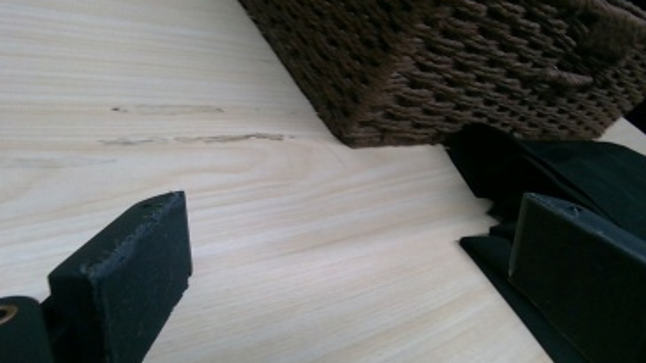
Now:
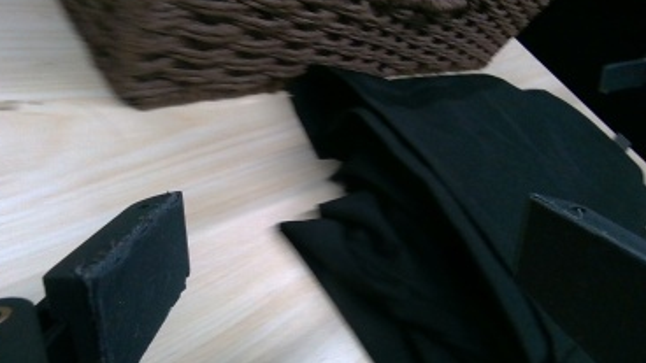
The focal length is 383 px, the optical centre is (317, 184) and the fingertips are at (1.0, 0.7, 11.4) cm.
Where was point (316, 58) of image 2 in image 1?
[472, 119]
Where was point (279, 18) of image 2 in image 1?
[458, 86]
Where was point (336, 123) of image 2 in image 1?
[502, 165]
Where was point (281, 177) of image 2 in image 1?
[453, 206]
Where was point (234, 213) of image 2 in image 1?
[426, 226]
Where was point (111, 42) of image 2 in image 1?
[344, 99]
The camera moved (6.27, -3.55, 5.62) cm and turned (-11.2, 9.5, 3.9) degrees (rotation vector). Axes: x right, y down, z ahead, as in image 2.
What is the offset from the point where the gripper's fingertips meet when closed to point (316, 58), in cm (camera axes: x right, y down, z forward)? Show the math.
Same point in image 1: (472, 119)
Lens distortion: small
Without the rotation = (472, 119) rotated by (11.2, -9.5, -3.9) degrees = (401, 35)
Shift in x = 401 − 316 = 85 px
Pixels from centre = 401 − 317 = 84 px
Depth = (focal length × move right − pixels from centre × move ahead) / shift = (383 × 6.27 − 84 × 5.62) / 85 = (2401.41 − 472.08) / 85 = 1929.33 / 85 = 22.7 cm
Right of the camera = (x − centre x) × depth / focal length = (316 − 317) × 22.7 / 383 = -0.1 cm
Down from the camera = (y − centre y) × depth / focal length = (58 − 184) × 22.7 / 383 = -7.5 cm
From the fingertips = (right, down, depth) − fingertips = (-0.1, -7.5, 22.7) − (1.0, 0.7, 11.4) = (-1.1, -8.2, 11.3) cm
If I closed now, would that point be between the fingertips? no
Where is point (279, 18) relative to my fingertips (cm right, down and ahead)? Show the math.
Same point in image 1: (458, 86)
Lens distortion: small
Without the rotation = (458, 86) rotated by (11.2, -9.5, -3.9) degrees = (387, 0)
Shift in x = 387 − 279 = 108 px
Pixels from centre = 387 − 317 = 70 px
Depth = (focal length × move right − pixels from centre × move ahead) / shift = (383 × 6.27 − 70 × 5.62) / 108 = (2401.41 − 393.4) / 108 = 2008.01 / 108 = 18.6 cm
Right of the camera = (x − centre x) × depth / focal length = (279 − 317) × 18.6 / 383 = -1.8 cm
Down from the camera = (y − centre y) × depth / focal length = (18 − 184) × 18.6 / 383 = -8.1 cm
From the fingertips = (right, down, depth) − fingertips = (-1.8, -8.1, 18.6) − (1.0, 0.7, 11.4) = (-2.8, -8.8, 7.2) cm
If I closed now, would that point be between the fingertips? no
